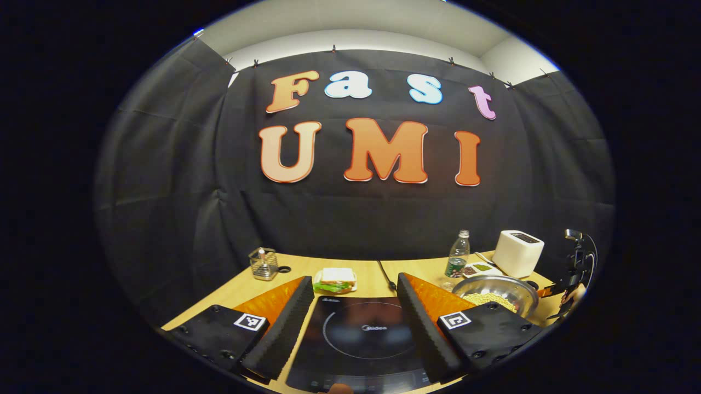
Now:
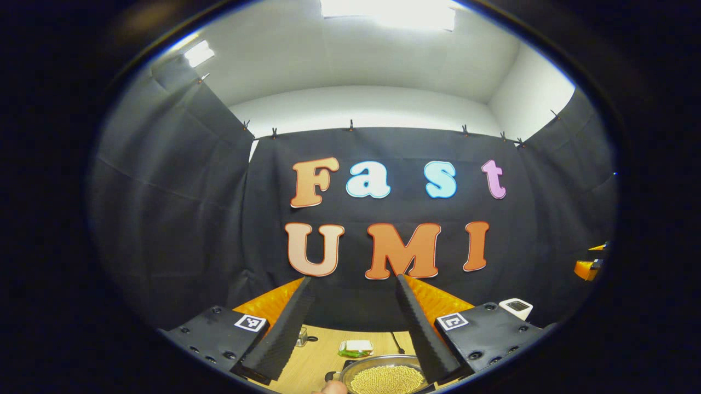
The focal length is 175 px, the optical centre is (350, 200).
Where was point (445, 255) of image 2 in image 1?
[434, 160]
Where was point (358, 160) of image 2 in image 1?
[339, 70]
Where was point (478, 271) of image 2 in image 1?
[472, 188]
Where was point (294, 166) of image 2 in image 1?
[273, 81]
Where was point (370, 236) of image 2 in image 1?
[349, 130]
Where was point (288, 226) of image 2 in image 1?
[262, 132]
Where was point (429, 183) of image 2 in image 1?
[413, 89]
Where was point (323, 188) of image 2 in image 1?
[301, 93]
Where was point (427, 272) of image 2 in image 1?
[416, 177]
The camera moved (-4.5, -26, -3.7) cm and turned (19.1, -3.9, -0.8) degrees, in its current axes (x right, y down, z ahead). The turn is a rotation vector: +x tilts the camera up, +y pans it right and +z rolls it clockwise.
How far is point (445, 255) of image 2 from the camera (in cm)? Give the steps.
Match in image 1: (434, 160)
Lens distortion: too large to triangulate
Estimated depth ≈ 72.8 cm
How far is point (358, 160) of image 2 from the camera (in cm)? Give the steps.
Match in image 1: (339, 70)
Lens distortion: too large to triangulate
Estimated depth ≈ 92.6 cm
